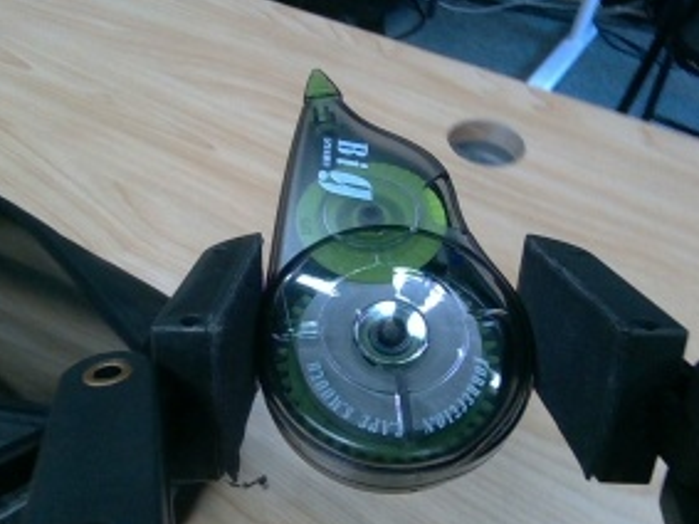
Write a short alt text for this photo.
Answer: A see-through, dark-tinted dispenser with green parts sits between two black gripper jaws above a wood-grain table.
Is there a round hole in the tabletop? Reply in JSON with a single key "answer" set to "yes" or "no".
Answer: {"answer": "yes"}
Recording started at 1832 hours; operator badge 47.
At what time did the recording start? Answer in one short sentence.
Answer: The recording started at 1832 hours.
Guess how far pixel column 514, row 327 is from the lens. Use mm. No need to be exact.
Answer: about 87 mm
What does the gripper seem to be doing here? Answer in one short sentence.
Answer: It seems to be gripping a correction tape dispenser, either picking it up or putting it down.
